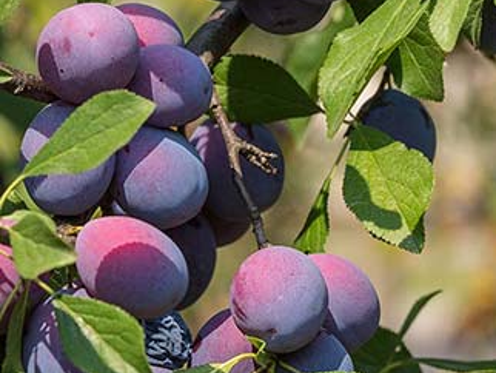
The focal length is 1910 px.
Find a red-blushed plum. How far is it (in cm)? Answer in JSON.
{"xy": [54, 359], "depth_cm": 66.3}
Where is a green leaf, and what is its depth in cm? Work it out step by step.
Pixel: (91, 134)
Endpoints: (20, 178), (145, 99)
Apparent span = sqrt((145 - 20)^2 + (178 - 99)^2) = 148 px
True span ≈ 5.1 cm
Depth = focal length * true span / apparent span = 1910 * 5.1 / 148 = 65.8 cm
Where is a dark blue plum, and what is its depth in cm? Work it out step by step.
Pixel: (62, 184)
Endpoints: (37, 114), (80, 213)
Apparent span = sqrt((80 - 37)^2 + (213 - 114)^2) = 108 px
True span ≈ 4.0 cm
Depth = focal length * true span / apparent span = 1910 * 4.0 / 108 = 70.7 cm
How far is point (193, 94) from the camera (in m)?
0.73
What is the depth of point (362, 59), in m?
0.74
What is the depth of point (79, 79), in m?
0.71
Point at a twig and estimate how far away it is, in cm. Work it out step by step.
Pixel: (236, 167)
Endpoints: (214, 91), (265, 245)
Apparent span = sqrt((265 - 214)^2 + (245 - 91)^2) = 162 px
True span ≈ 6.5 cm
Depth = focal length * true span / apparent span = 1910 * 6.5 / 162 = 76.6 cm
